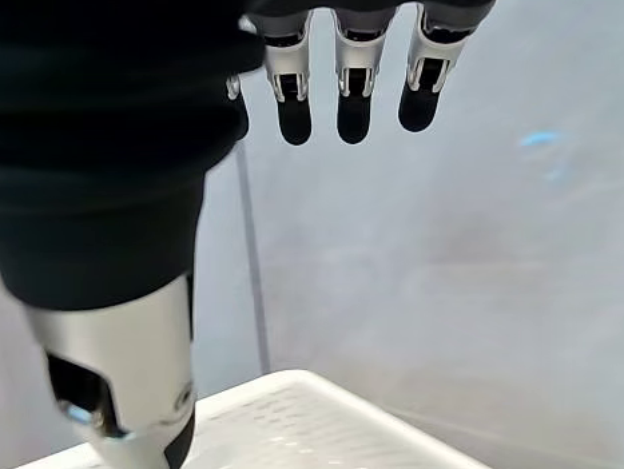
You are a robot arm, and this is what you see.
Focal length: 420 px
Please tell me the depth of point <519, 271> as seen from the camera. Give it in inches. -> 16.3 inches.
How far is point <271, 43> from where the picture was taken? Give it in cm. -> 12.4 centimetres.
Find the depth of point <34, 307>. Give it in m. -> 0.075 metres.
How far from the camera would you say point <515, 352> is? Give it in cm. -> 42.1 centimetres.
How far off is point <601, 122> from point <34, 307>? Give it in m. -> 0.438 metres.
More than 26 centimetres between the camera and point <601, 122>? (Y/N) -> Y.
